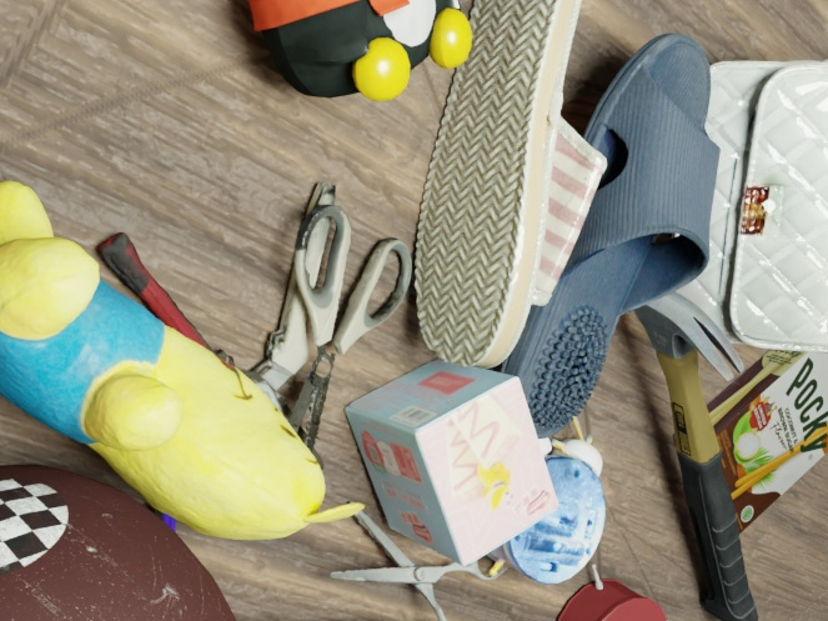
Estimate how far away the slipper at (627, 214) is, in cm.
71.2
